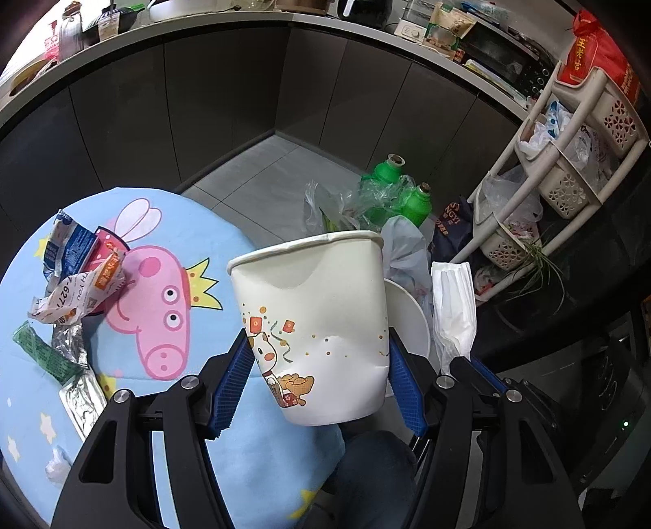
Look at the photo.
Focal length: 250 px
Prompt: Find the depth of the tissue @ (453, 309).
Response: 17.8 cm

Prompt: Please tell me the depth of the dented white paper cup @ (317, 326) as seen from the camera.
Response: 10.0 cm

Prompt: the depth at the round blue table @ (265, 459)?
Response: 17.1 cm

Prompt: the depth at pixel (180, 355)?
Response: 20.2 cm

Prompt: Find the distance between pixel (239, 449) and the camera.
Response: 17.2 cm

Prompt: Work out whether pixel (480, 135) or pixel (160, 347) is the more distant one.
Response: pixel (480, 135)

Prompt: I want to know how far the dented white paper cup @ (317, 326) is from the round blue table @ (265, 459).
Response: 16.5 cm

